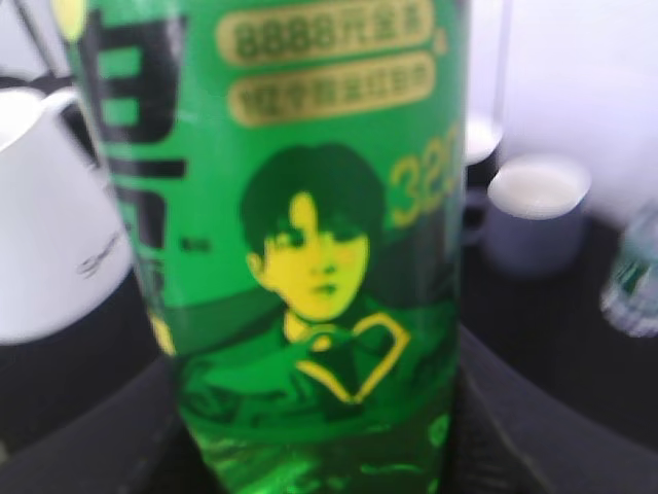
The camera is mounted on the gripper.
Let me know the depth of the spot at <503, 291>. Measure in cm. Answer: 40.3
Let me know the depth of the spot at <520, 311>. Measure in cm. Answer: 38.6
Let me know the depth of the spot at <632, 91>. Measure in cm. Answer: 46.4
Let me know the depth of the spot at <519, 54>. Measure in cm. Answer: 54.0
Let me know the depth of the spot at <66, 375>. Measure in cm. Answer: 43.3
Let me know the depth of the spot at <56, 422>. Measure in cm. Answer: 40.1
